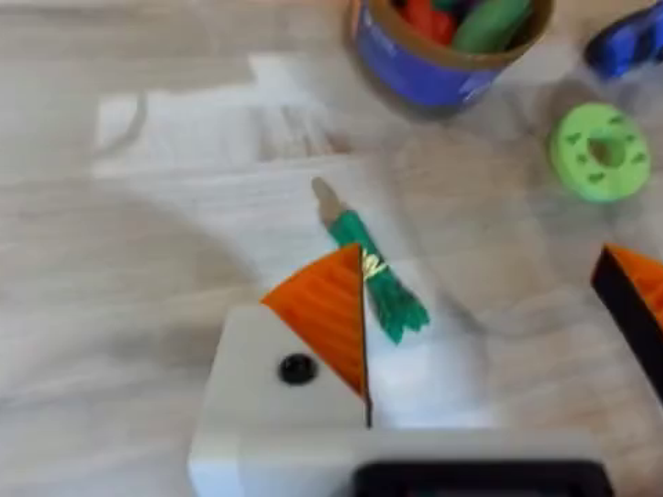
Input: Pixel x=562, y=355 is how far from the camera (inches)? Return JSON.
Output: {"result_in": 15.1}
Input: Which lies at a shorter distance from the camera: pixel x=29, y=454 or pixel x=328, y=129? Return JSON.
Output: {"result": "pixel x=29, y=454"}
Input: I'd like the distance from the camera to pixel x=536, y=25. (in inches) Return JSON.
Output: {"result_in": 14.1}
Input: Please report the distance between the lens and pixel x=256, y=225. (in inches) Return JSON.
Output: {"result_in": 14.5}
